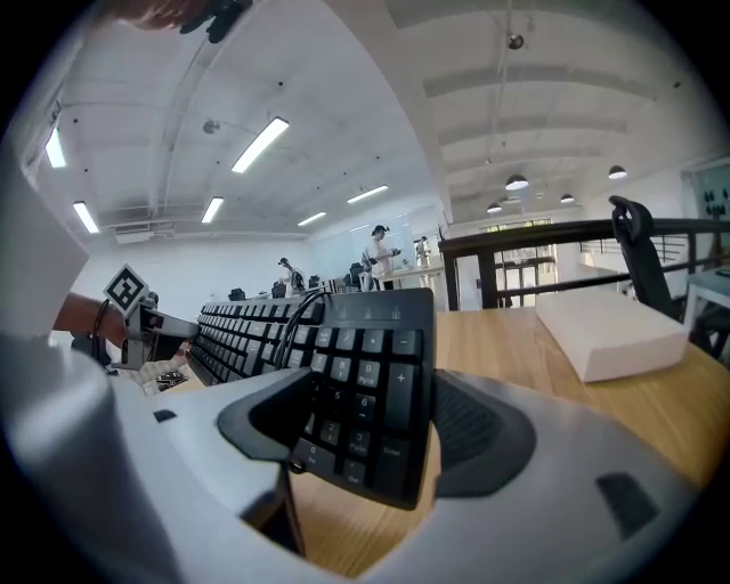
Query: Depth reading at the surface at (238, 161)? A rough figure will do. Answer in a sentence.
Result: I'd estimate 1.8 m.
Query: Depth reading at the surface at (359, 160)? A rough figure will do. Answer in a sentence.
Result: I'd estimate 3.9 m.
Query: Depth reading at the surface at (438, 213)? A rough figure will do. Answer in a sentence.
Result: I'd estimate 4.9 m.
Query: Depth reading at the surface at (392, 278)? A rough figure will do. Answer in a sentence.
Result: I'd estimate 2.5 m.
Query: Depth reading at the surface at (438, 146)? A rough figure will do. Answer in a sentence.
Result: I'd estimate 1.5 m.
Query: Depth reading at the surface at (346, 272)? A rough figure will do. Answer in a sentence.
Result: I'd estimate 6.4 m.
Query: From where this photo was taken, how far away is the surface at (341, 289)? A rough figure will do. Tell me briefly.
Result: Depth: 6.4 m.
